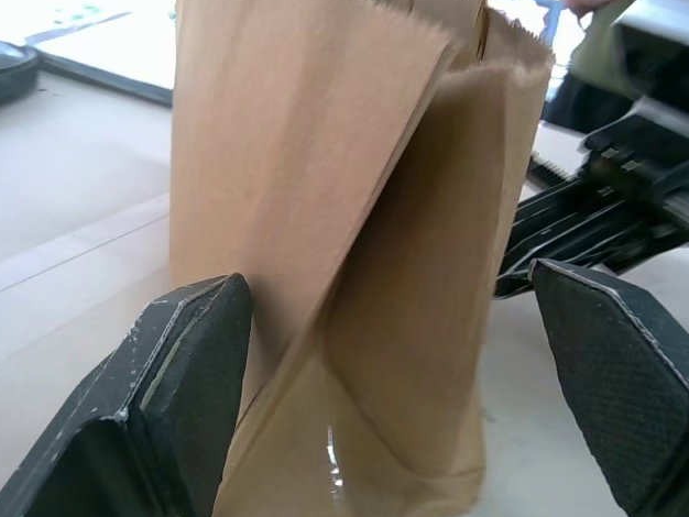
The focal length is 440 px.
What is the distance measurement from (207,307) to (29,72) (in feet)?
1.407

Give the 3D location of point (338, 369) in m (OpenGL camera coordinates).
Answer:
(-0.002, -0.036, -0.140)

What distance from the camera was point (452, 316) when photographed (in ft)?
0.312

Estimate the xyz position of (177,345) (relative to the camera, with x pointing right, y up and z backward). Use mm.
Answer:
(-25, -13, -65)

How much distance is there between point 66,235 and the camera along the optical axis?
0.734 ft

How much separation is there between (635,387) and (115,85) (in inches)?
18.56

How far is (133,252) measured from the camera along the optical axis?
0.726 ft

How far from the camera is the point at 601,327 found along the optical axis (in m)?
0.074

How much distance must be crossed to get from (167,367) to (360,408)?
9.0 centimetres

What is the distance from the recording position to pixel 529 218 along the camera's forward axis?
161 mm

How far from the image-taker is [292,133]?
8.6cm

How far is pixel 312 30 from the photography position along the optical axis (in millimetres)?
79

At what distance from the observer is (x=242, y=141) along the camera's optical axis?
0.328ft

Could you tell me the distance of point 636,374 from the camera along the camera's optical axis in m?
0.065

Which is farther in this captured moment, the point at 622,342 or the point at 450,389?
the point at 450,389

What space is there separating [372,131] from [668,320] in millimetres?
56

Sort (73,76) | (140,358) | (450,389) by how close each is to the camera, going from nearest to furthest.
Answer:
1. (140,358)
2. (450,389)
3. (73,76)

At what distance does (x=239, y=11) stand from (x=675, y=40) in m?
0.128

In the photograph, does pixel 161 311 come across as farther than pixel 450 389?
No

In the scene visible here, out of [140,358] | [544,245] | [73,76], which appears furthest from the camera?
[73,76]

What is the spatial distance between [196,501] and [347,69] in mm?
73

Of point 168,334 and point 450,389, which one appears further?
point 450,389

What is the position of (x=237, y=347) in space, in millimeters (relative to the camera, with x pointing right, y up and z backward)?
(-21, -17, -84)
